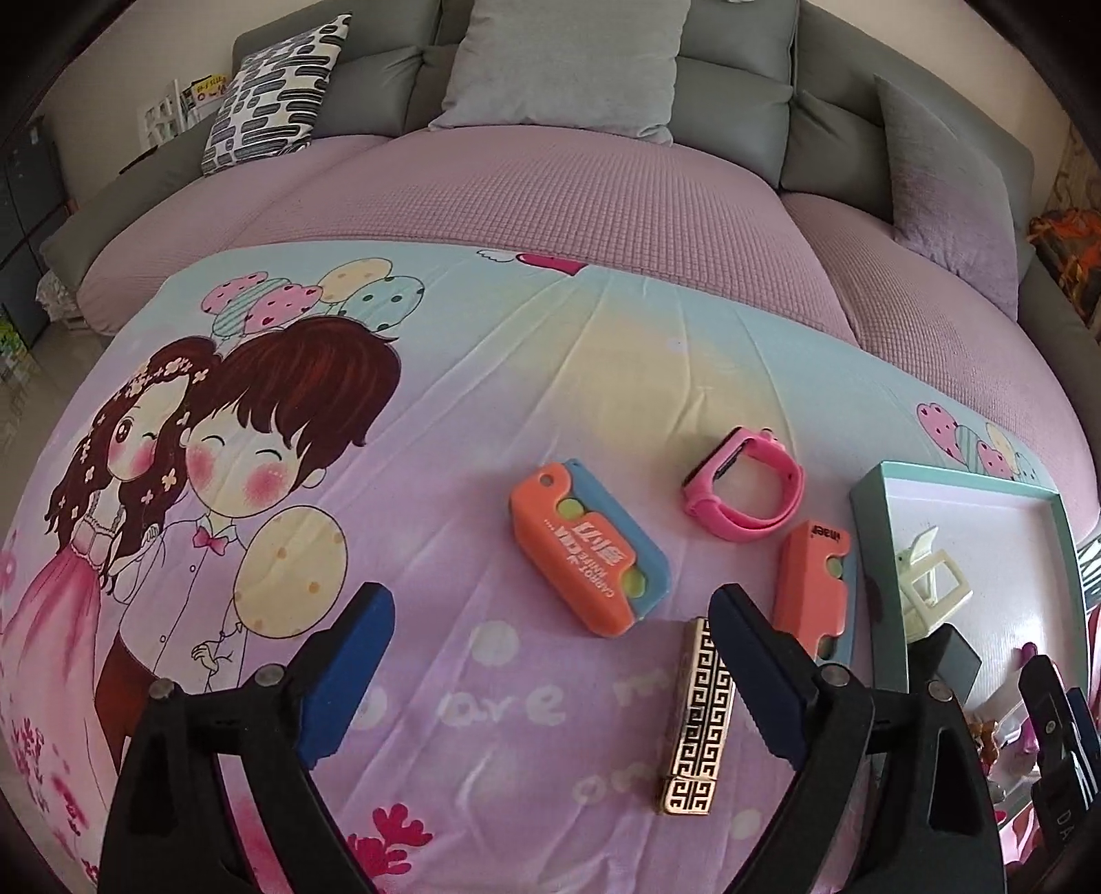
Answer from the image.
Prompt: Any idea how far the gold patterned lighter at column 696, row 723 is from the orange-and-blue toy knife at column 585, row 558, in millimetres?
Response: ~77 millimeters

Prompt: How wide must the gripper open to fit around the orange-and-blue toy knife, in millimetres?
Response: Looks like 41 millimeters.

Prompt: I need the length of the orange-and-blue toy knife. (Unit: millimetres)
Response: It measures roughly 70 millimeters.

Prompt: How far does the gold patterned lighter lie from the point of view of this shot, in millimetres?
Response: 129 millimeters.

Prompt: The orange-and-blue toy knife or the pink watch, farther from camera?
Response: The pink watch is further away.

